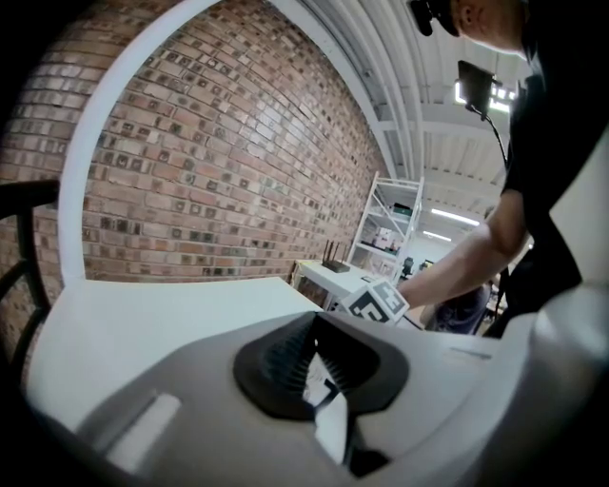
The spot at [331, 155] or the brick wall at [220, 163]: which one is nearer the camera?
The brick wall at [220, 163]
The spot at [422, 173] or the spot at [389, 253]: which one is nearer the camera?
The spot at [389, 253]
The spot at [214, 210] or the spot at [344, 201]: which one is nearer the camera?
The spot at [214, 210]
The spot at [333, 224] or the spot at [283, 113]: which one is nearer the camera?
The spot at [283, 113]
I want to know how far the brick wall at [220, 163] is from the spot at [331, 155].
0.90 metres
Say how far the spot at [333, 224] is from the spot at [389, 253].
1.02 metres
